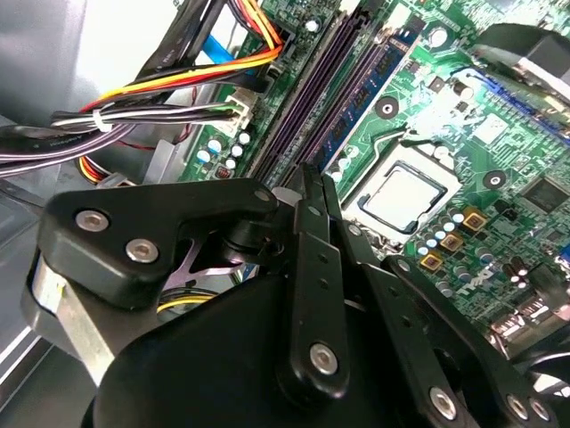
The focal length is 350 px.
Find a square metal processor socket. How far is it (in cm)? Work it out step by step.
Position in the image: (408, 186)
Edges: (370, 228), (433, 158)
Apparent size = √((433 - 370)² + (228 - 158)²) = 94 px
Physical size ≈ 5.5 cm
Depth = focal length · physical size / apparent size = 350 · 5.5 / 94 = 20.5 cm
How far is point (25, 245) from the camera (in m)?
0.21
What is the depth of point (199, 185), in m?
0.10
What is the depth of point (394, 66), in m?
0.17
